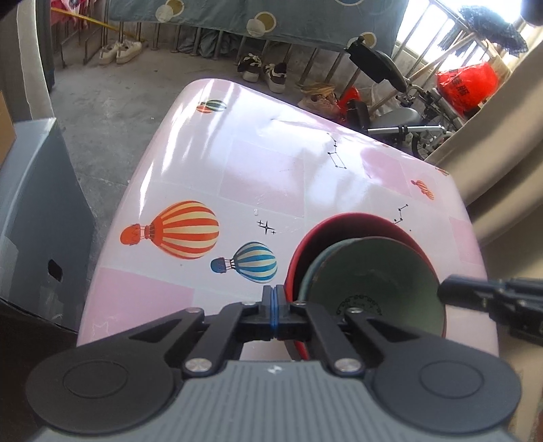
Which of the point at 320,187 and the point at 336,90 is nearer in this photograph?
the point at 320,187

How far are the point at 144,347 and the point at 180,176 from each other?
214 mm

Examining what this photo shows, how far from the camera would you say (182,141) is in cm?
27.2

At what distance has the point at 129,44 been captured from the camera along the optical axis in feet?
3.741

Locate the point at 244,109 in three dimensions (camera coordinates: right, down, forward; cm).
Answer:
(-4.0, -17.7, 33.9)

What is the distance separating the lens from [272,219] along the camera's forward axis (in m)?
0.260

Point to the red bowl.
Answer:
[339,227]

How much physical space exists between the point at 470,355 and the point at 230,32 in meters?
1.686

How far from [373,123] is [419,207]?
25.92 inches

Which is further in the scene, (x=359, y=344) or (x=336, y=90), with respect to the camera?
(x=336, y=90)

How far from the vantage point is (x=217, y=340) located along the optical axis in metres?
0.072

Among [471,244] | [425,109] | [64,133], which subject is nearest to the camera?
[471,244]

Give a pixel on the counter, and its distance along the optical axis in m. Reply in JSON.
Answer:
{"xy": [264, 170], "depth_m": 0.290}

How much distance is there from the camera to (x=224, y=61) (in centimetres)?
136.2

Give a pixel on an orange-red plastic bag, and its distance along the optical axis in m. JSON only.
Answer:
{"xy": [465, 90], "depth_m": 0.740}

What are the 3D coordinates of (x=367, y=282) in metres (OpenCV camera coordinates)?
(0.073, 0.040, 0.182)

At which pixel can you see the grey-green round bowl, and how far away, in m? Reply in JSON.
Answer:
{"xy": [373, 272], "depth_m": 0.180}

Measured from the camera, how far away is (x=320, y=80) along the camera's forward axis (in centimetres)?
140.1

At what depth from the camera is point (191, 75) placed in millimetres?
1175

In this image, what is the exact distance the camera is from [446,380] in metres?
0.044

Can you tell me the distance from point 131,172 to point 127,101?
0.481 meters
